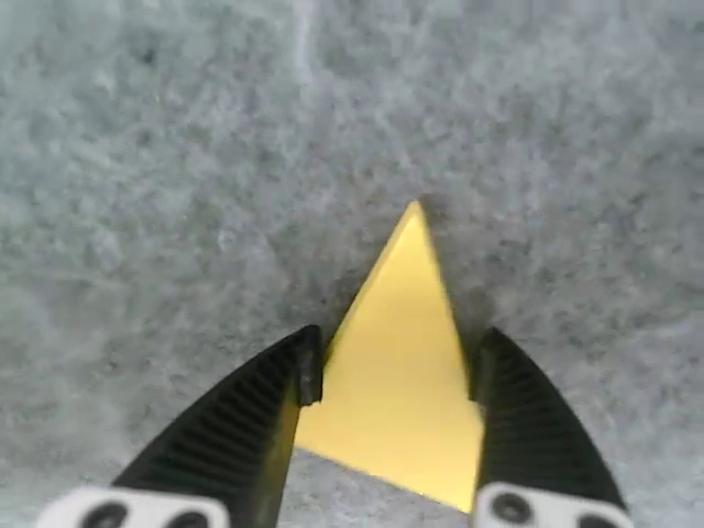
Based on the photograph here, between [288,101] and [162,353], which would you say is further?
[162,353]

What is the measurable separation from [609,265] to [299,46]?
0.266 ft

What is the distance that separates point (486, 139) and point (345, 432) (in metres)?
0.078

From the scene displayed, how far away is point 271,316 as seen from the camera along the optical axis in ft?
0.402

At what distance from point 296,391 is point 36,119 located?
0.262 ft

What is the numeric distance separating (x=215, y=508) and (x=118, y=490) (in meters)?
0.015

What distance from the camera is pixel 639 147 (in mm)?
100

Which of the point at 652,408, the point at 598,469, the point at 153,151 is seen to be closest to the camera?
the point at 598,469

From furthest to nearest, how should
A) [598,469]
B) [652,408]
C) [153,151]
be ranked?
[652,408], [153,151], [598,469]

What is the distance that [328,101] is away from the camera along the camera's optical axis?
0.328 feet

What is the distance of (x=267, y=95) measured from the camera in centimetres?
10.0

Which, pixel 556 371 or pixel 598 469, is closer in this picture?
pixel 598 469

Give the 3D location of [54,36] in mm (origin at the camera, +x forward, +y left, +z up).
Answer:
(97, 61, 45)

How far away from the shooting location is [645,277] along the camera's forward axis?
0.112 meters

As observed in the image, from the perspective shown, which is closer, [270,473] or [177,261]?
[270,473]

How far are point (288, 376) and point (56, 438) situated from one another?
8.8 cm

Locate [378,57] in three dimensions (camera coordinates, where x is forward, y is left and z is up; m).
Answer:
(0.096, -0.003, 0.040)

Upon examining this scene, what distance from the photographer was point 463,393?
118mm

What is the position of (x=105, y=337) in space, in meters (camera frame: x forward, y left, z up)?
(0.128, 0.066, -0.019)

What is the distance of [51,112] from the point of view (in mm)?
104

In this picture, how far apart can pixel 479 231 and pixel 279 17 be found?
0.059 metres

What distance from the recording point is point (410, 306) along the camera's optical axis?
110 millimetres

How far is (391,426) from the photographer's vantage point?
0.405 feet
